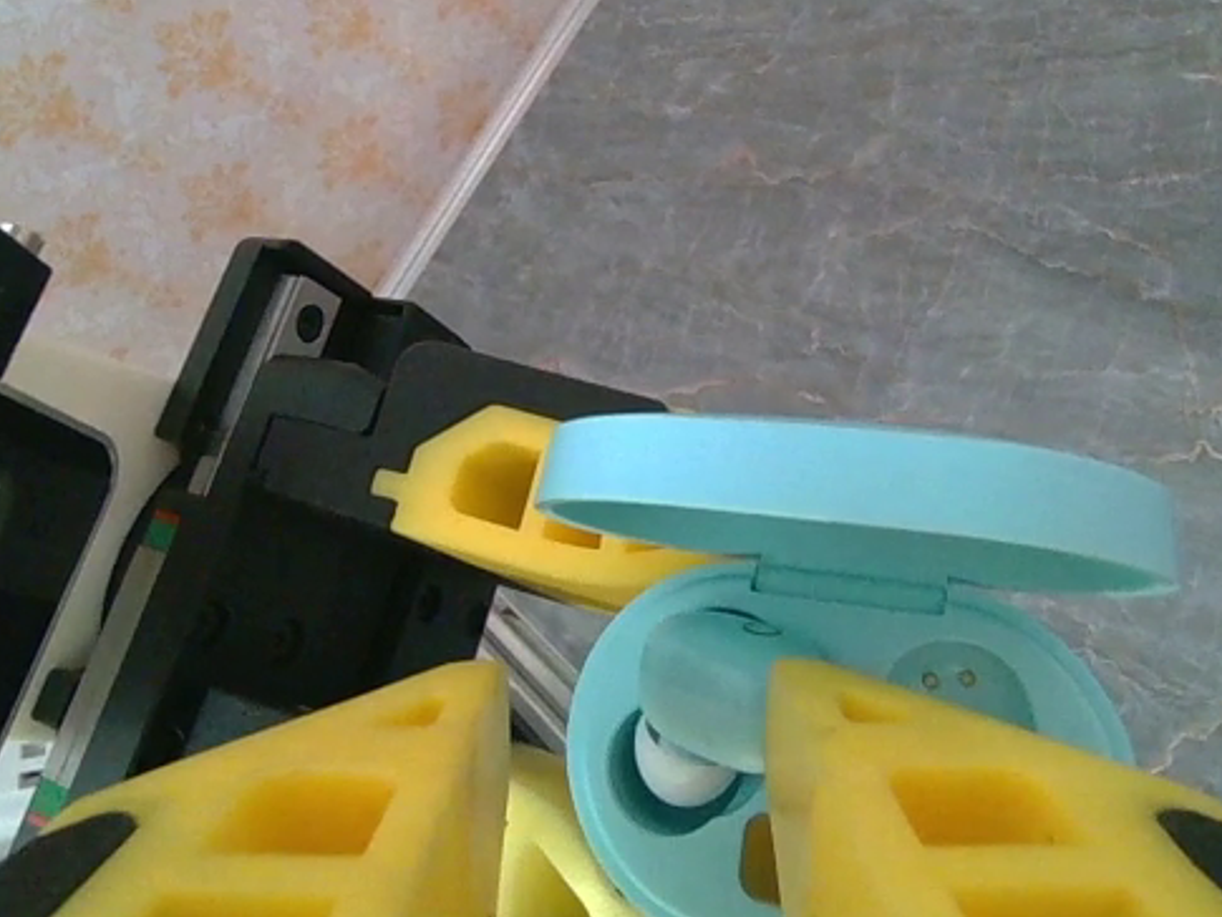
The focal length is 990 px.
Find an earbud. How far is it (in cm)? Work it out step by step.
Pixel: (679, 777)
Endpoints: (633, 747), (718, 797)
Size in the image = √((718 − 633)² + (797 − 747)²) = 99 px
Physical size ≈ 1.0 cm
Depth = focal length × physical size / size in the image = 990 × 1.0 / 99 = 10.0 cm
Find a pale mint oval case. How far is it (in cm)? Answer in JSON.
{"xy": [880, 495], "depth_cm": 7.7}
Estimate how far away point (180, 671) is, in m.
0.125
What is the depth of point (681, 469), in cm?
8.4
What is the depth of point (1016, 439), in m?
0.416
